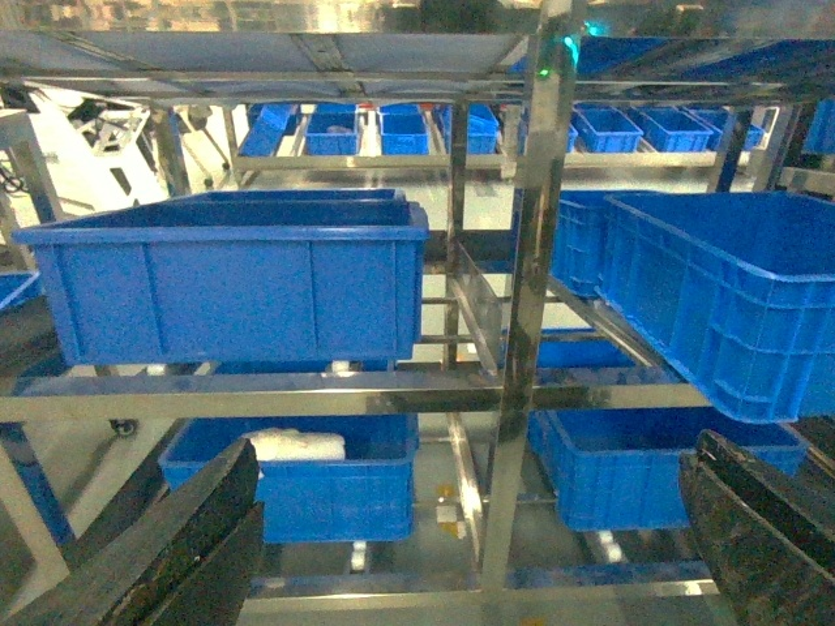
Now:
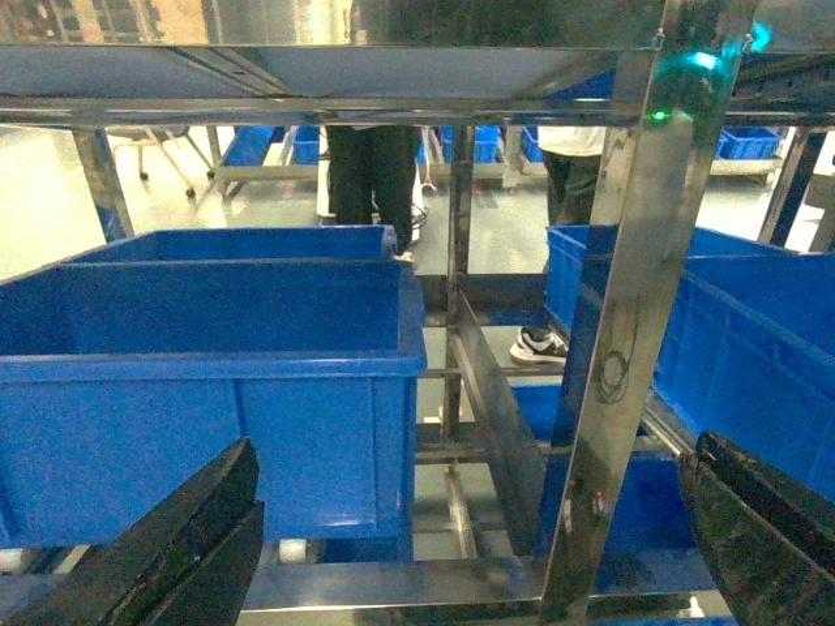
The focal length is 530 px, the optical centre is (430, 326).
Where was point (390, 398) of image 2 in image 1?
[406, 256]
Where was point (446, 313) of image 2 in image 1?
[445, 262]
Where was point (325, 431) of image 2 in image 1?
[364, 279]
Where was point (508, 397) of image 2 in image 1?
[487, 293]
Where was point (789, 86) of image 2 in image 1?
[665, 63]
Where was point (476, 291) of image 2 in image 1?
[470, 245]
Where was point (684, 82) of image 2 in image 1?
[555, 54]
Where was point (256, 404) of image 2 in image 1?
[322, 259]
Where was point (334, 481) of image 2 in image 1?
[369, 316]
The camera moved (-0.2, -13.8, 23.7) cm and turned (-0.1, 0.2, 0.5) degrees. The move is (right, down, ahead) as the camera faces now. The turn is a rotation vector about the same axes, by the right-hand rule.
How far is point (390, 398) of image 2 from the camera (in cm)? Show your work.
In image 1: (406, 256)
Lens distortion: small
With the camera's turn undone = (406, 256) rotated by (0.1, -0.2, -0.5) degrees = (404, 255)
Shift in y = 255 - 398 = -143 px
Pixels from centre = 255 - 326 = -71 px
Depth = (focal length * move down - pixels from centre * move ahead) / shift = (530 * (-13.8) - (-71) * 23.7) / (-143) = (-7314 - (-1682.7)) / (-143) = -5631.3 / (-143) = 39.4 cm
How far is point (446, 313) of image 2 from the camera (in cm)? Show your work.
In image 1: (445, 262)
Lens distortion: small
With the camera's turn undone = (445, 262) rotated by (0.1, -0.2, -0.5) degrees = (443, 261)
Shift in y = 261 - 313 = -52 px
Pixels from centre = 261 - 326 = -65 px
Depth = (focal length * move down - pixels from centre * move ahead) / shift = (530 * (-13.8) - (-65) * 23.7) / (-52) = (-7314 - (-1540.5)) / (-52) = -5773.5 / (-52) = 111.0 cm
